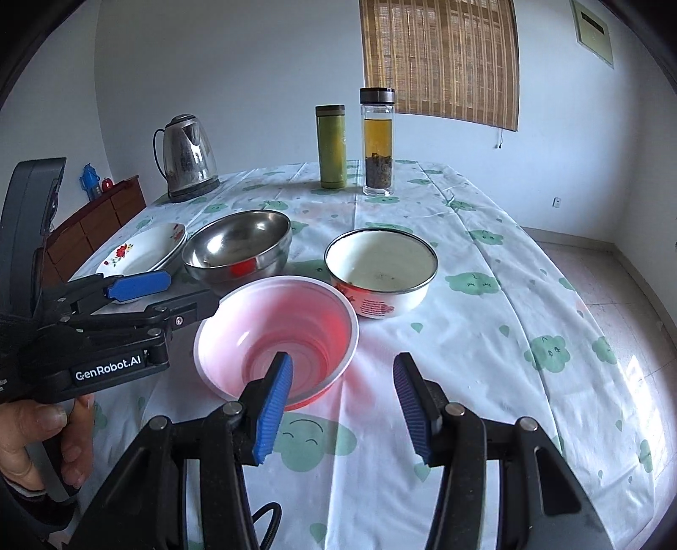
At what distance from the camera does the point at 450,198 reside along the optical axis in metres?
0.47

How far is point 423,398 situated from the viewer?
0.08 metres

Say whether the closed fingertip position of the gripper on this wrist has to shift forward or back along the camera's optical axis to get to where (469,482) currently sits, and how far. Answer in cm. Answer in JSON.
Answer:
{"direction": "back", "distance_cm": 8.5}

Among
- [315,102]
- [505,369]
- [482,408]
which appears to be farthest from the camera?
[315,102]

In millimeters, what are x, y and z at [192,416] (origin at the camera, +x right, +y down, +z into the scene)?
(-119, 101, 166)

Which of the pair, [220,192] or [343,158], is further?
[220,192]

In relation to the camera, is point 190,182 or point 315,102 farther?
point 315,102

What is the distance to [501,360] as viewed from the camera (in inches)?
7.69

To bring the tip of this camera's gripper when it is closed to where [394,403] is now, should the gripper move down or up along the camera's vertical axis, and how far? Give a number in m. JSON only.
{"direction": "down", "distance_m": 0.047}

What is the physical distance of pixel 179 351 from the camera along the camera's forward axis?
21.6 centimetres

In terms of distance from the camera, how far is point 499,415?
0.16 metres

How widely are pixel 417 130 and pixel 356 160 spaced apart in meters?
1.19

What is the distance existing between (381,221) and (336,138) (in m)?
0.23

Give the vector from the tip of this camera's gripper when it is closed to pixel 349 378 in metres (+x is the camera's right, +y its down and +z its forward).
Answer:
(0.005, 0.032, 0.068)

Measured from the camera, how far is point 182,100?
134.0 cm

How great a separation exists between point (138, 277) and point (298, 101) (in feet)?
5.96

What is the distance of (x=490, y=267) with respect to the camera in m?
0.30

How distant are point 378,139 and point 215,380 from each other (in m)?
0.46

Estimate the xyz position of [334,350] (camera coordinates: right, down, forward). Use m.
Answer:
(-0.005, 0.045, 0.192)

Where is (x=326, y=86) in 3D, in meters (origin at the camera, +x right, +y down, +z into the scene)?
(-0.100, -1.383, 1.356)

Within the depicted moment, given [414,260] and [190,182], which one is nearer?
[414,260]

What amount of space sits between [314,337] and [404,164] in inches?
26.74

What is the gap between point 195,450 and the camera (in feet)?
0.20

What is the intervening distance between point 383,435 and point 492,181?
7.021ft

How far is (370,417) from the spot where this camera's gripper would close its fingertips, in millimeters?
71

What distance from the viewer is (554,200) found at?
163.4 centimetres

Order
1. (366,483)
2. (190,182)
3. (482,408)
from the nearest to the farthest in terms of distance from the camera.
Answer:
(366,483) → (482,408) → (190,182)
